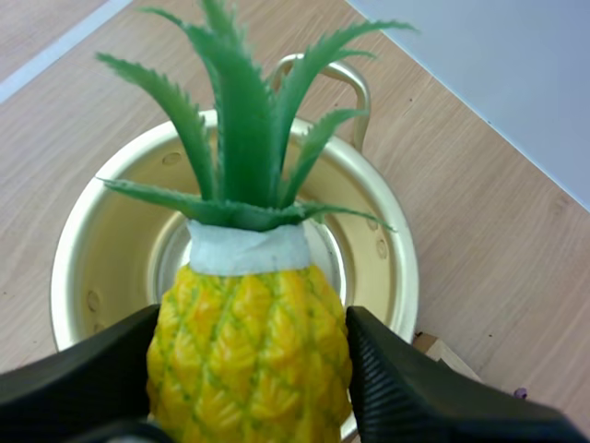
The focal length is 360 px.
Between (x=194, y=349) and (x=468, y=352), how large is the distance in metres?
0.207

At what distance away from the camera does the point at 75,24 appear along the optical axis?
0.256 m

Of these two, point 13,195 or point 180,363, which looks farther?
point 13,195

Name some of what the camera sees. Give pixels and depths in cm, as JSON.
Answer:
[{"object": "pineapple", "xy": [247, 323], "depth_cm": 8.3}]

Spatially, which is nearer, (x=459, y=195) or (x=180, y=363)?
(x=180, y=363)

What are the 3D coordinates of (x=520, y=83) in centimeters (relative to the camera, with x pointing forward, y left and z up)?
(26.4, -16.7, 10.6)

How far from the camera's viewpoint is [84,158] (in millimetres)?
239

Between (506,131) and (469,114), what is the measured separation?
0.029 metres

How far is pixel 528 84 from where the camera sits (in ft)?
0.867

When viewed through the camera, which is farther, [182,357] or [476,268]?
[476,268]

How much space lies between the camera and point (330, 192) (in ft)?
0.635

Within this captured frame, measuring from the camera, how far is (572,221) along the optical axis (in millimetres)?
250

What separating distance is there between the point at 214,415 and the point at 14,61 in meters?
0.292

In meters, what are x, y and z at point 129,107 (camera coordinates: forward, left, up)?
(0.247, 0.117, 0.082)

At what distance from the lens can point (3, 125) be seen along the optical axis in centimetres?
23.9

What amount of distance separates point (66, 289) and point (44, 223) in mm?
102

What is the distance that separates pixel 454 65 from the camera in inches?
10.27

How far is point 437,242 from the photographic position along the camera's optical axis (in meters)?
0.242
